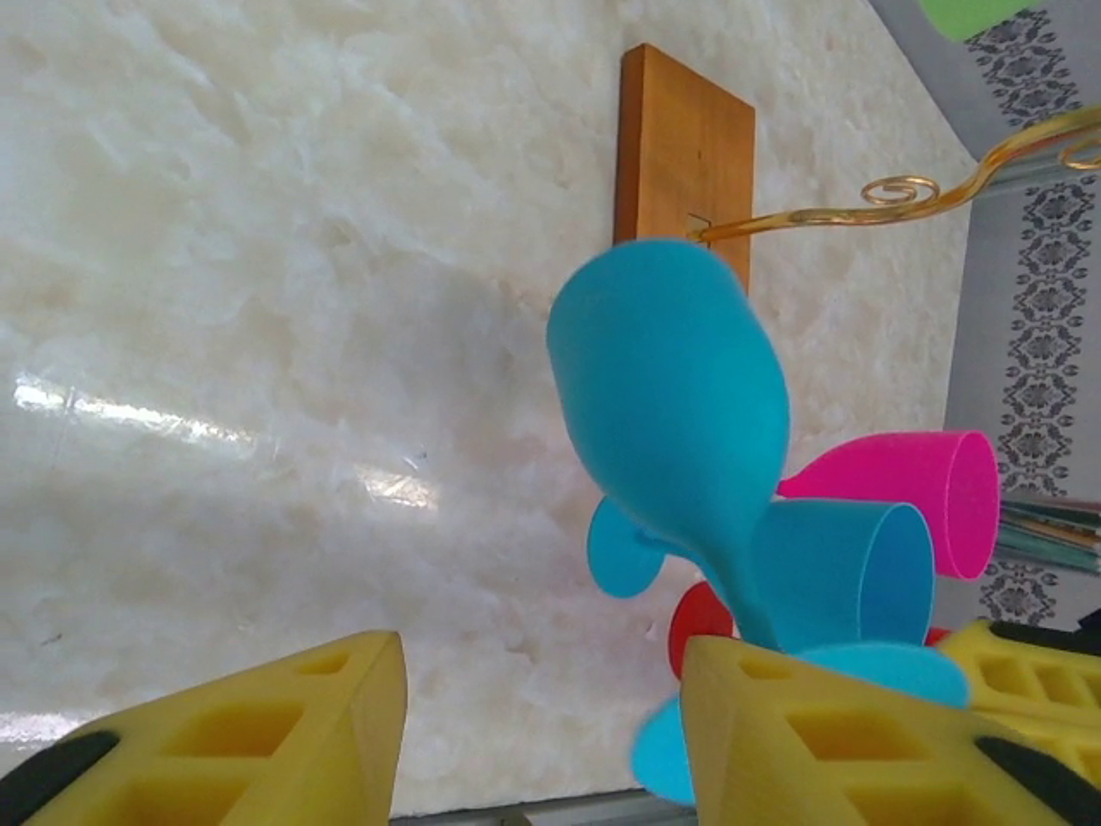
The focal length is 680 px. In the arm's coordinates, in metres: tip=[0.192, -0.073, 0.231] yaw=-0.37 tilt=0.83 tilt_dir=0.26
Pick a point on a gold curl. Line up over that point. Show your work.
Gold curl: at (904, 205)
Where the gripper would land: (161, 503)
Offset right in the picture ≈ 0.316 m
Offset up in the picture ≈ 0.146 m
Picture right, in the arm's axes = (cos(yaw), sin(yaw)) = (cos(-0.37), sin(-0.37)) = (0.932, -0.362)
Picture up, in the arm's axes = (-sin(yaw), cos(yaw)) = (0.362, 0.932)
Move = offset right × picture right + offset up × picture up = 0.316 × (0.932, -0.362) + 0.146 × (0.362, 0.932) = (0.347, 0.022) m
New position = tip + move = (0.192, -0.073) + (0.347, 0.022) = (0.539, -0.051) m
Length of the move = √(0.347² + 0.022²) = 0.348 m
Lined up before the move (within 0.02 m)? 0.348 ≥ 0.02, so no
